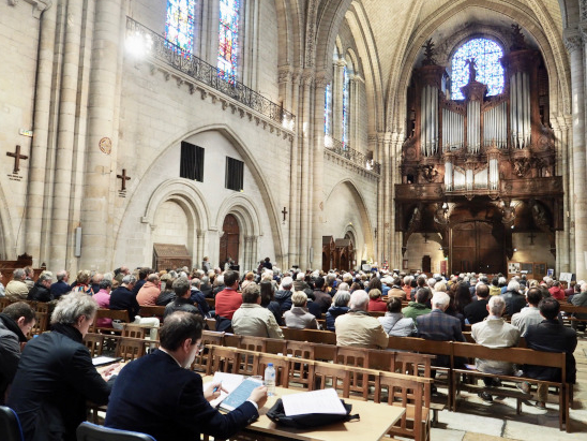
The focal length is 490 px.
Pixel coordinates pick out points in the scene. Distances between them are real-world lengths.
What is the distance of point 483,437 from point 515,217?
2199cm

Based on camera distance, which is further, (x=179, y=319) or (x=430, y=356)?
(x=430, y=356)

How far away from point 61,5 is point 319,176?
1150cm

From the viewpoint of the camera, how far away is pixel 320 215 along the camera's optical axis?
1983 centimetres

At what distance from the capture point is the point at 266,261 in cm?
1605

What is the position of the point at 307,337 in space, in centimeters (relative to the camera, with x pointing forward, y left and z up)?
(576, -17, -137)

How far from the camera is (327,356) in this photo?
4.34 meters

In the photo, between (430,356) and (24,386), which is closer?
(24,386)

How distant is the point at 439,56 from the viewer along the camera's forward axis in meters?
28.7

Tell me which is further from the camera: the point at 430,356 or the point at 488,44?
the point at 488,44

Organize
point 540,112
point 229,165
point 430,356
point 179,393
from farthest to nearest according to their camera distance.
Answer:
point 540,112, point 229,165, point 430,356, point 179,393

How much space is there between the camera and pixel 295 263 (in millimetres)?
19037

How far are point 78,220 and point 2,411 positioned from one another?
8.79 metres

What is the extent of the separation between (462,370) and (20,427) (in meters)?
4.03

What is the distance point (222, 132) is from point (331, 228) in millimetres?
9091

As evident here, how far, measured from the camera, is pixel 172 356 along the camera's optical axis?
2354 mm

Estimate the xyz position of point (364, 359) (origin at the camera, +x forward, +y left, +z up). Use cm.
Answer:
(401, -58, -114)

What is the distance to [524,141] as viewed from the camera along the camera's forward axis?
2476 cm

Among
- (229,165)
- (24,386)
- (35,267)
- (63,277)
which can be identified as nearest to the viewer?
(24,386)

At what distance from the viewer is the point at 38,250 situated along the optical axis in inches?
388

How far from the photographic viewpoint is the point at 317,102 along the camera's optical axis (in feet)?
65.5

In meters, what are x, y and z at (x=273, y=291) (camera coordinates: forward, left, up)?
(7.98, 0.32, -1.15)

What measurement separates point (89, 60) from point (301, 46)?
34.8ft
